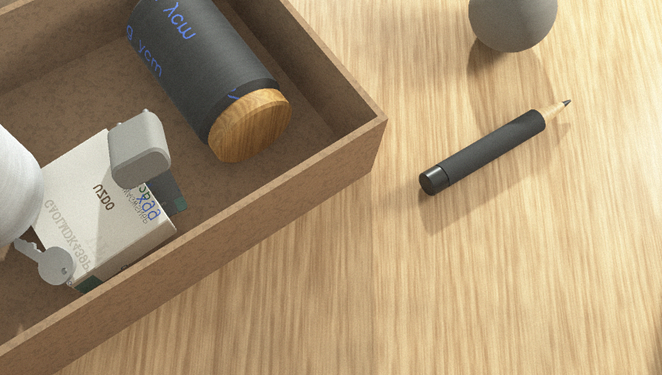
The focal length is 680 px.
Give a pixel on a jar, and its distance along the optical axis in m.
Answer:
(209,76), 0.437 m

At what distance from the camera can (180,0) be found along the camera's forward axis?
0.46m

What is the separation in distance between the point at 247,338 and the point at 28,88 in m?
0.24

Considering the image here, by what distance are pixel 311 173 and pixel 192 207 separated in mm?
98

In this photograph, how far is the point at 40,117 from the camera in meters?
0.48

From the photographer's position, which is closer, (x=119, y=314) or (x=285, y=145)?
(x=119, y=314)

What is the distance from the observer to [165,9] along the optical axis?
45.4 centimetres

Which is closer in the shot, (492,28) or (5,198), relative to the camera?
(5,198)

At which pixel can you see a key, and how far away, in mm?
(50, 262), 408 mm

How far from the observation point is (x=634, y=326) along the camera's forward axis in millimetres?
462

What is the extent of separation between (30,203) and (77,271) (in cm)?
4.9

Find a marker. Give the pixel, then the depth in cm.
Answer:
(488,148), 49.0 cm

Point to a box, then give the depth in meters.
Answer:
(97,215), 0.423 meters

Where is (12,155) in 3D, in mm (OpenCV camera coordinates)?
(-176, -17, 377)

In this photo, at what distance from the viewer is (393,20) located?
55.3cm

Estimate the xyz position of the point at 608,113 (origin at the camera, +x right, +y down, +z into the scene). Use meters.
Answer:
(0.217, -0.058, 0.535)

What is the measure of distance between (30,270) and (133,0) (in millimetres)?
203

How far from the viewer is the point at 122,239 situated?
41.7 centimetres

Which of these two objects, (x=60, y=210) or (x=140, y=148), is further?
(x=60, y=210)

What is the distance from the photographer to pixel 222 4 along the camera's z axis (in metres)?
0.54

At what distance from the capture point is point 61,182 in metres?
0.43
